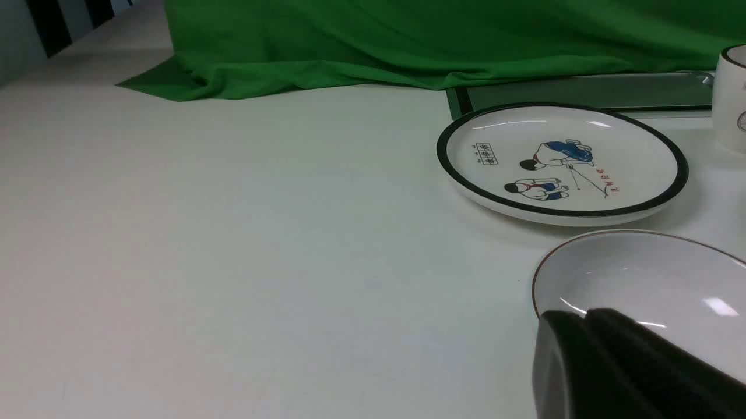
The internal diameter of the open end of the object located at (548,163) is 177 mm.
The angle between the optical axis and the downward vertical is 56°.
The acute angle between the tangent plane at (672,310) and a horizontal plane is 0°.
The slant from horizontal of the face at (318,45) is 88°.
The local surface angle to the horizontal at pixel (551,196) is 1°.
